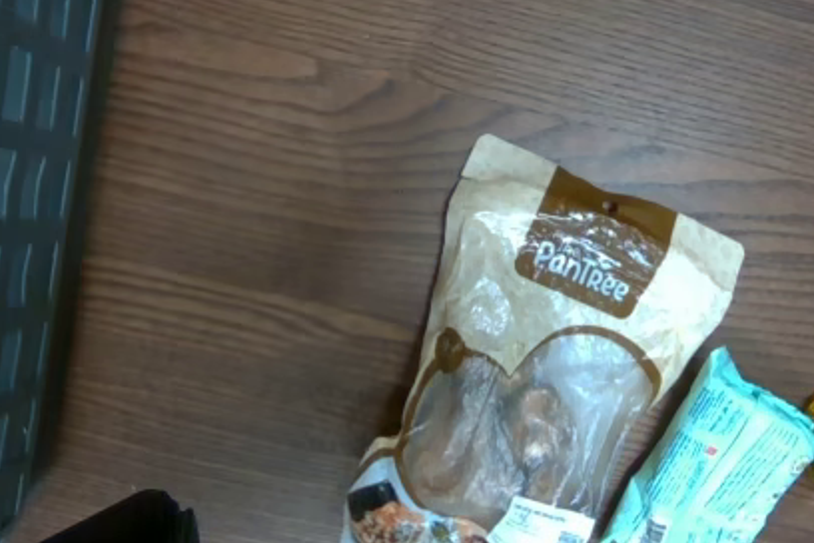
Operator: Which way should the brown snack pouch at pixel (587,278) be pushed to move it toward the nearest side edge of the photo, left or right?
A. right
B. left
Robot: A. right
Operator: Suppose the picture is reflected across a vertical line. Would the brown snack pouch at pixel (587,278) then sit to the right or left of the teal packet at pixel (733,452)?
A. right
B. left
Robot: A. right
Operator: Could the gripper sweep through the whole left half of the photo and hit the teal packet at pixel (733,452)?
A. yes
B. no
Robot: B. no
